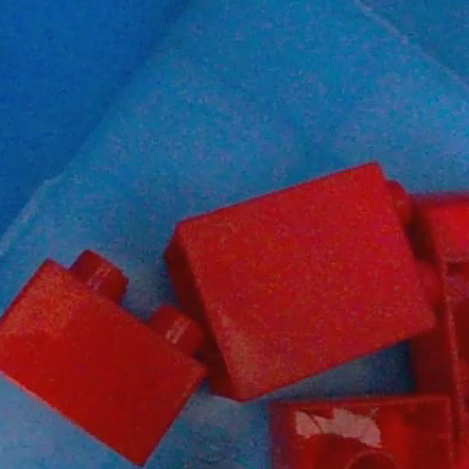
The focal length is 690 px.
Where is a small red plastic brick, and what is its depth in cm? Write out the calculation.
Position in the image: (115, 372)
Endpoints: (19, 293), (181, 405)
Size in the image = √((181 − 19)² + (405 − 293)²) = 197 px
True size ≈ 3.1 cm
Depth = focal length × true size / size in the image = 690 × 3.1 / 197 = 10.9 cm
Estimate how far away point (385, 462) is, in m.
0.126
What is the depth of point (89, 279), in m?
0.113
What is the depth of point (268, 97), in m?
0.151
